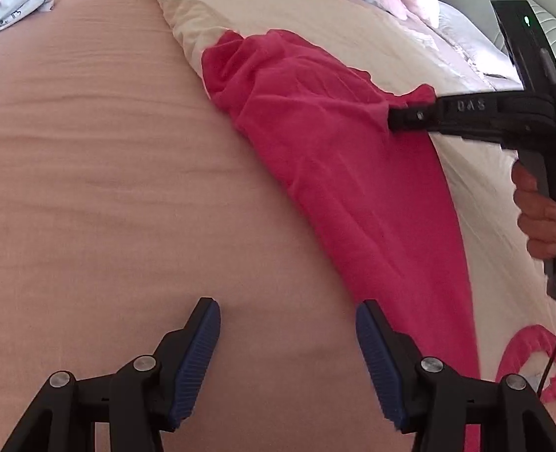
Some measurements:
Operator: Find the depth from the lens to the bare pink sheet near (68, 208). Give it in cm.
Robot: Approximately 11.1 centimeters.
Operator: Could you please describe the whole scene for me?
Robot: A pinkish-red cloth lies in folds across a smooth brownish surface, with cream-coloured material beside it. Two dark gripper fingers reach in from the bottom edge, and another black robotic device extends in from the right, near the upper part of the cloth.
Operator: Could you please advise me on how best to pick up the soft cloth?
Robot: Pinch a raised fold gently.
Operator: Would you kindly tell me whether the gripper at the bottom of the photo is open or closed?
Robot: It is open.
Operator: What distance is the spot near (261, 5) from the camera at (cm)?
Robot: Approximately 28.6 centimeters.
